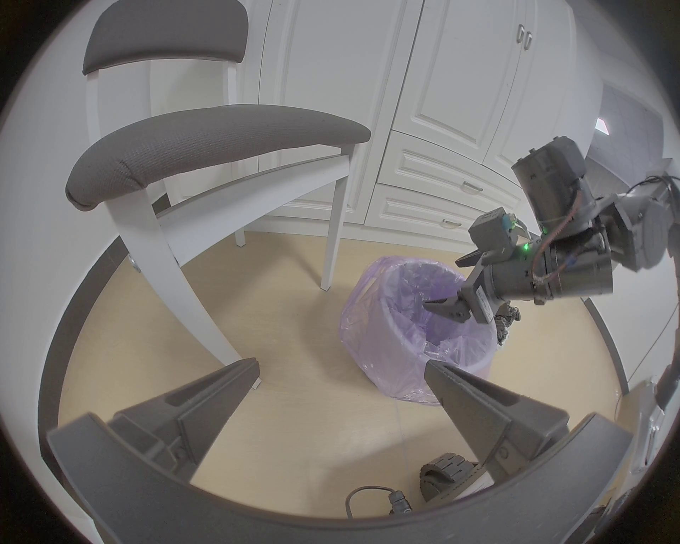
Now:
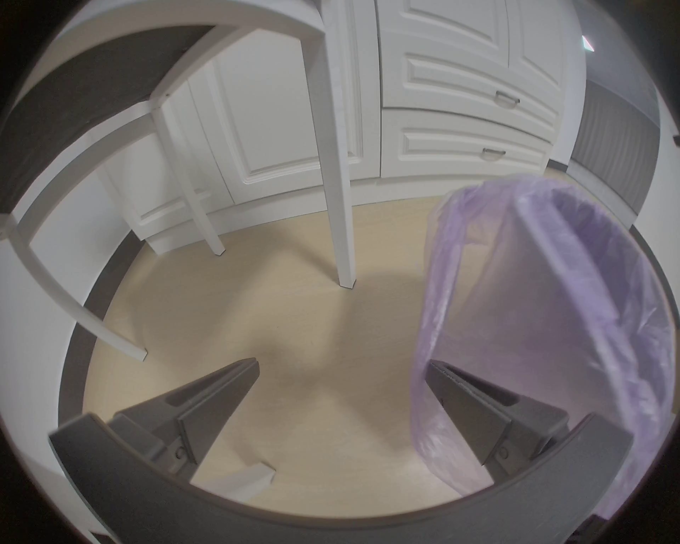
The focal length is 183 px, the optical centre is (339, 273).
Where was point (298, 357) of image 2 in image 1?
[288, 320]
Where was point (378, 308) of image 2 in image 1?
[339, 305]
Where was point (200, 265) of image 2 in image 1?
[224, 249]
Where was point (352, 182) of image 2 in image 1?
[344, 223]
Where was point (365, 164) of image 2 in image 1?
[356, 214]
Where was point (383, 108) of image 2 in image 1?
[376, 183]
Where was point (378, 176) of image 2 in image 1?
[362, 224]
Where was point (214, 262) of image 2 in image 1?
[236, 250]
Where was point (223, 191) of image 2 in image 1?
hidden
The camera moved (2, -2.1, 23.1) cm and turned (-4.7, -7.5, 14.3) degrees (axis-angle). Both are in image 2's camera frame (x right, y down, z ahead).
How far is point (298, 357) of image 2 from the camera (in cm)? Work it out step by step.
In image 1: (288, 320)
Lens distortion: small
Without the rotation = (288, 320) rotated by (4.7, 7.5, -14.3) degrees = (324, 311)
Shift in y = 311 - 357 = -46 px
Pixels from centre = 311 - 273 = 38 px
Depth = (focal length * move down - pixels from centre * move ahead) / shift = (183 * (-2.1) - 38 * 23.1) / (-46) = (-384.3 - 877.8) / (-46) = -1262.1 / (-46) = 27.4 cm
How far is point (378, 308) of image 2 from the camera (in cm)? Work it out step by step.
In image 1: (339, 305)
Lens distortion: small
Without the rotation = (339, 305) rotated by (4.7, 7.5, -14.3) degrees = (369, 286)
Shift in y = 286 - 308 = -22 px
Pixels from centre = 286 - 273 = 13 px
Depth = (focal length * move down - pixels from centre * move ahead) / shift = (183 * (-2.1) - 13 * 23.1) / (-22) = (-384.3 - 300.3) / (-22) = -684.6 / (-22) = 31.1 cm
